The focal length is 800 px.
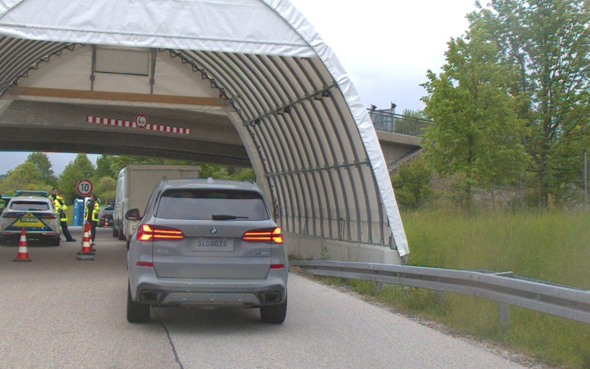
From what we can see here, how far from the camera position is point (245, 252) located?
30.0ft

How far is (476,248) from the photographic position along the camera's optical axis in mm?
15779

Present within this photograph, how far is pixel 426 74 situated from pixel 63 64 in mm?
12232

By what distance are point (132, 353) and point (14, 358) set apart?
3.64ft

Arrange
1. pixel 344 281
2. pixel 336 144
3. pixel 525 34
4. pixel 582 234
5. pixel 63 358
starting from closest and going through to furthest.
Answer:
1. pixel 63 358
2. pixel 582 234
3. pixel 344 281
4. pixel 336 144
5. pixel 525 34

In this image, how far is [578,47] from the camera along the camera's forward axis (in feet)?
106

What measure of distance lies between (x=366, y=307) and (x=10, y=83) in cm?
1606

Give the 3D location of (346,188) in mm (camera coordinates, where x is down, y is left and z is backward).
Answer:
(86, -1267, -19951)

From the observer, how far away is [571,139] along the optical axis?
33700 mm

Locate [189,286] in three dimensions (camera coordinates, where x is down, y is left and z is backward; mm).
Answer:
(1090, 1187, -8937)

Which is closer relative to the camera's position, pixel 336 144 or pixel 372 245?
pixel 372 245

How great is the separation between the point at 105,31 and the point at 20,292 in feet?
18.1

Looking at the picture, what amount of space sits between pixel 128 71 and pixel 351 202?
965 centimetres

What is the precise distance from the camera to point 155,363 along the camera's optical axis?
29.5ft

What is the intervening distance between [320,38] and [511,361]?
1002cm

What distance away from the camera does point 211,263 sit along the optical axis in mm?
9046

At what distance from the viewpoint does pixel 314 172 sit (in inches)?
865

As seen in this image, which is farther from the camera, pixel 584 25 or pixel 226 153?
pixel 226 153

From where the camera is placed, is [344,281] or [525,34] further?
[525,34]

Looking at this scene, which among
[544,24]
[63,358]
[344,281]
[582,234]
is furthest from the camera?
[544,24]

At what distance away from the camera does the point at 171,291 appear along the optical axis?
896 centimetres

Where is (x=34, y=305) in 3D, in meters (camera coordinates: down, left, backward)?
(1.62, 3.66, -11.03)

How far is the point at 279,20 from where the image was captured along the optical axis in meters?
16.6
